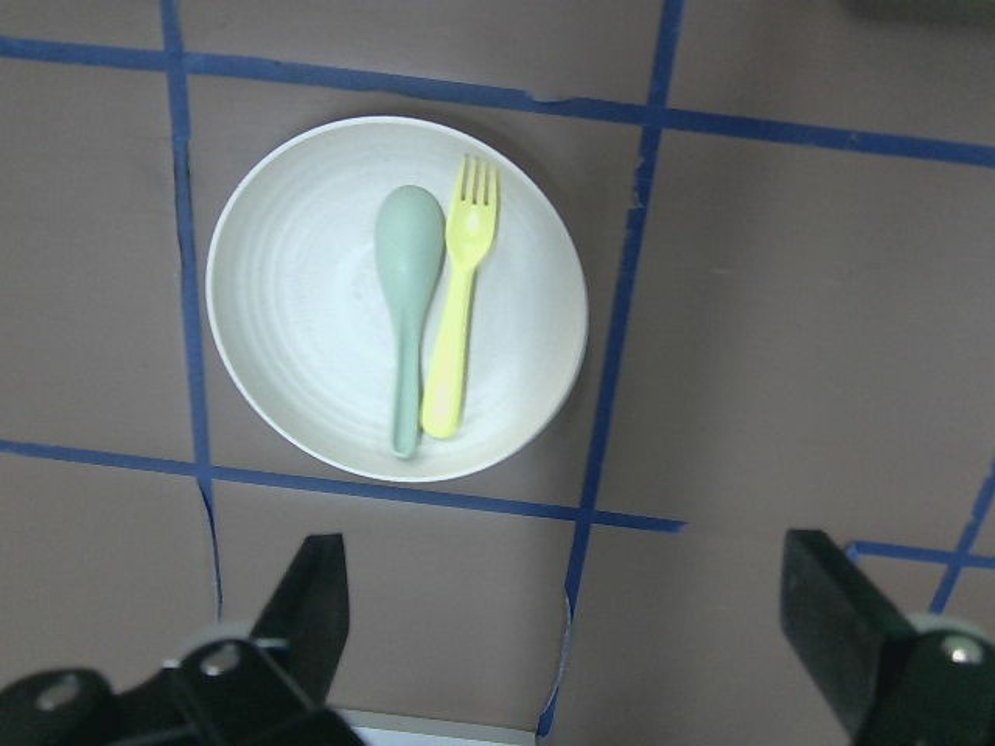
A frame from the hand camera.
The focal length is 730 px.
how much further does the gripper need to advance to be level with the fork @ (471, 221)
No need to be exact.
~23 centimetres.
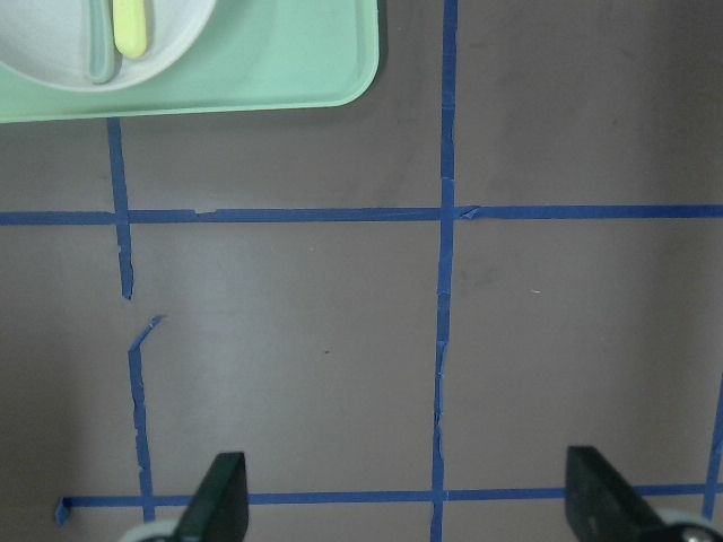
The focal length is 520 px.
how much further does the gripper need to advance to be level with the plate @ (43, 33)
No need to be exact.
~22 centimetres.
